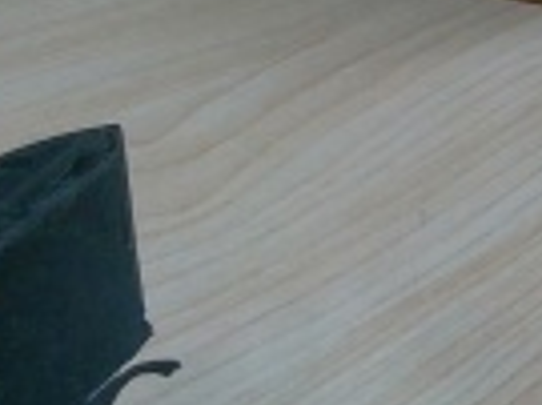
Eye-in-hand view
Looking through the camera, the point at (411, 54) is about 235 millimetres away.
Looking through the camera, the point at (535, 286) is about 171 millimetres away.
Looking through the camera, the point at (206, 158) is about 208 millimetres away.
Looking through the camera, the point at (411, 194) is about 194 millimetres away.
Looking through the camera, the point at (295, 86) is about 226 millimetres away.
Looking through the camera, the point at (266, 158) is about 207 millimetres away.
